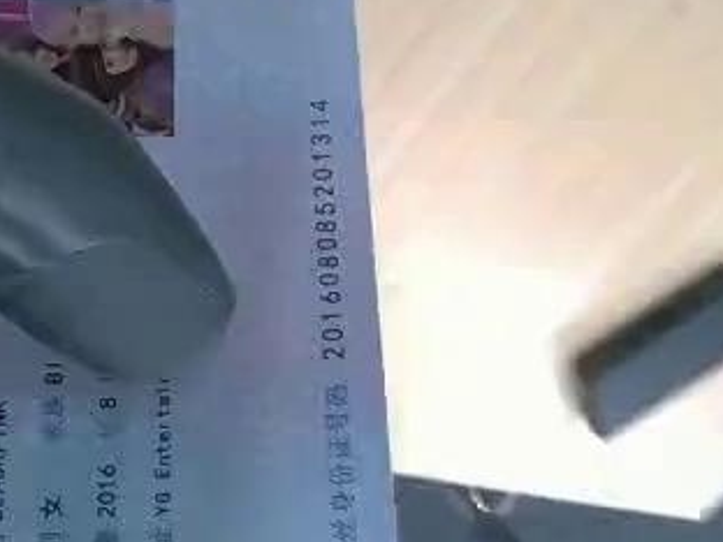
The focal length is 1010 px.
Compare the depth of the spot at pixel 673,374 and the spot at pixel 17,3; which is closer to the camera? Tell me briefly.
The spot at pixel 17,3, by the look of it.
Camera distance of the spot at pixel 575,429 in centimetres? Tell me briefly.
Around 45.0 cm.
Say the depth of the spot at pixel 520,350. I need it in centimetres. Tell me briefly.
Roughly 38.4 cm from the viewpoint.
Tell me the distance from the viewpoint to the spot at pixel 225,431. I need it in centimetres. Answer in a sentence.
I'd estimate 12.3 cm.
